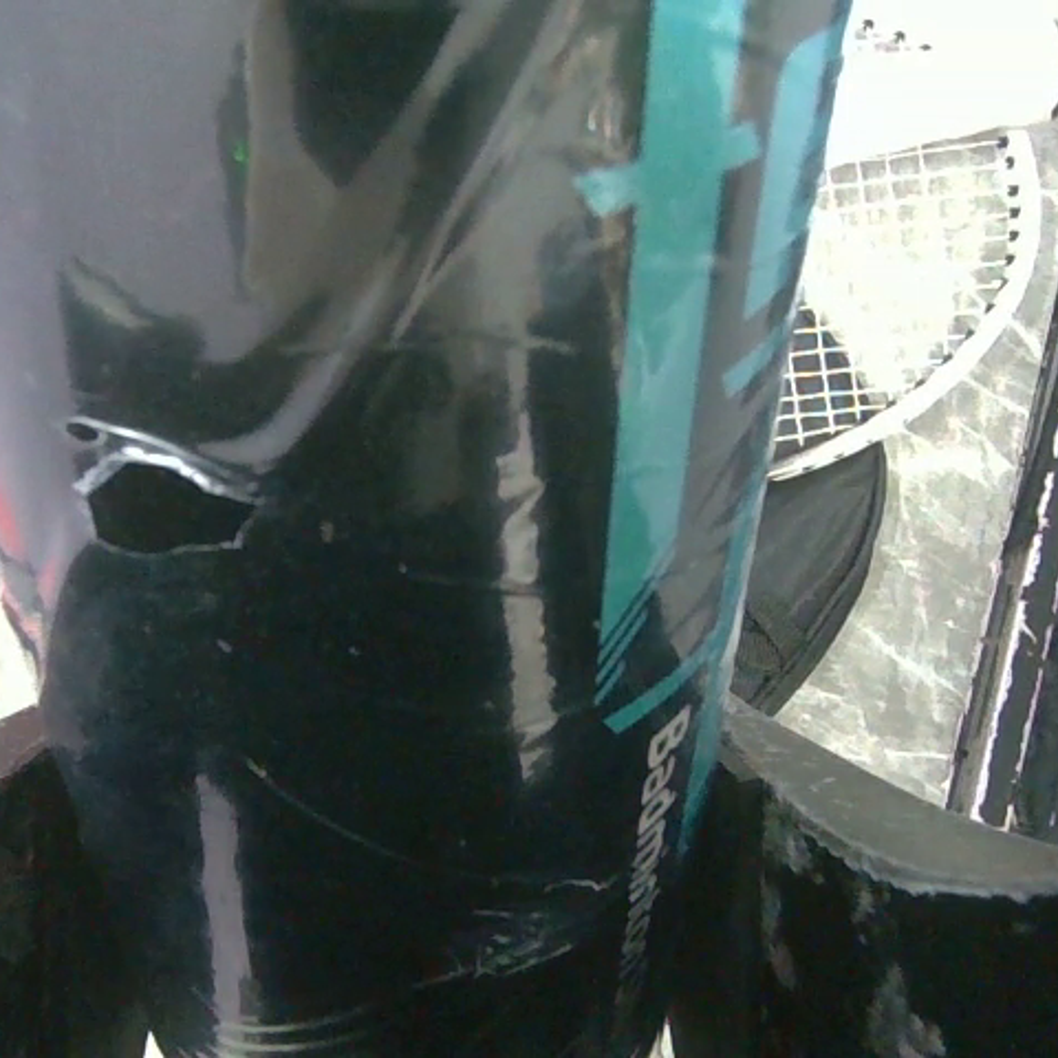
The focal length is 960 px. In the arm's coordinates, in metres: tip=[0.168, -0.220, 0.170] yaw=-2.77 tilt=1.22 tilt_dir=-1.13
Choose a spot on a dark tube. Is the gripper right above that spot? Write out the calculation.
Dark tube: at (347, 258)
Where the gripper would land: (419, 646)
Offset right in the image: about 0.021 m (as if seen from straight overhead; perspective puts the point's pixel left of the landing spot)
Offset up in the image: about -0.001 m
Image right, in the arm's axes = (cos(yaw), sin(yaw)) = (cos(-2.77), sin(-2.77)) = (-0.932, -0.363)
Image up, in the arm's axes = (-sin(yaw), cos(yaw)) = (0.363, -0.932)
Move = offset right * image right + offset up * image up = 0.021 * (-0.932, -0.363) + (-0.001) * (0.363, -0.932) = (-0.020, -0.007) m
Goal = tip + move = (0.168, -0.220) + (-0.020, -0.007) = (0.148, -0.227) m
Length of the move = sqrt((-0.020)^2 + (-0.007)^2) = 0.021 m
Lined up (within 0.02 m)? 0.021 >= 0.02, so no
